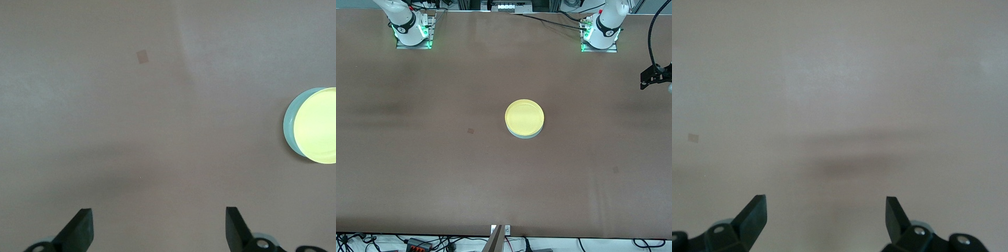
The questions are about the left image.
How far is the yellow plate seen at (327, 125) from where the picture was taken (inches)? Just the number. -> 20.8
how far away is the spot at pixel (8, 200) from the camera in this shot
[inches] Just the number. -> 23.8
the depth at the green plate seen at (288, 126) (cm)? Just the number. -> 53.7
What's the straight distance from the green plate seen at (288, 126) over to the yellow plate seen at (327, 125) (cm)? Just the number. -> 9.2
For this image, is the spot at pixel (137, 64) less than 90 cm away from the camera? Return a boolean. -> true
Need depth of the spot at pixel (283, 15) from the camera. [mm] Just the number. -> 522
